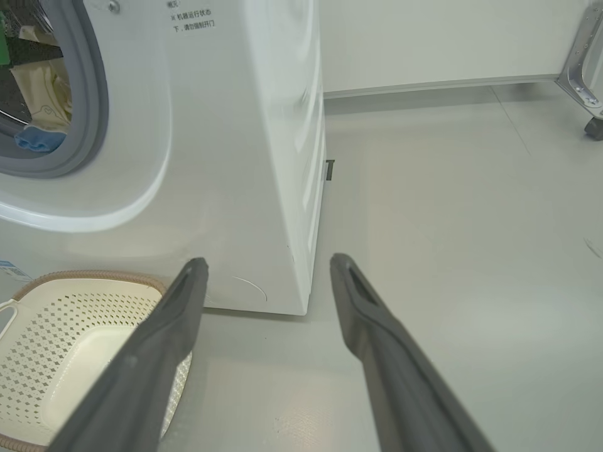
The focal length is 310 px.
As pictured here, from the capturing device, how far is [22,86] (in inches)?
14.83

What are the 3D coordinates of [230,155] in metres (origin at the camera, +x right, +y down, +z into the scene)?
(-0.061, -0.062, 0.263)

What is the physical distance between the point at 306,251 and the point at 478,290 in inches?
11.96

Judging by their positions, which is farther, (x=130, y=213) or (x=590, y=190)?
(x=590, y=190)

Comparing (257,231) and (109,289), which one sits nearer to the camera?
(257,231)

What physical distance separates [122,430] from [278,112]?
25.0 centimetres

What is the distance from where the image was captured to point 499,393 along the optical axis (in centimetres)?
41.5

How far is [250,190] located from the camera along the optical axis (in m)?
0.29

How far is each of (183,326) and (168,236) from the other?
315 mm

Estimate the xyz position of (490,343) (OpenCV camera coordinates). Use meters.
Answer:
(0.269, 0.167, 0.461)

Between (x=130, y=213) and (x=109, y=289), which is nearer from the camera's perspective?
(x=130, y=213)

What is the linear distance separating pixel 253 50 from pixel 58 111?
0.36m

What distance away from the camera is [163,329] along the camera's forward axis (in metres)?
0.07

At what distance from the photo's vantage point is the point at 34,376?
0.45 m

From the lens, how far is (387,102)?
36.25 inches

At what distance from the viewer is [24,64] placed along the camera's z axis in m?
0.37

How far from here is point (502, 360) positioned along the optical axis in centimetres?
44.4

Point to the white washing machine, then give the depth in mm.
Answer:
[245, 157], 264 mm
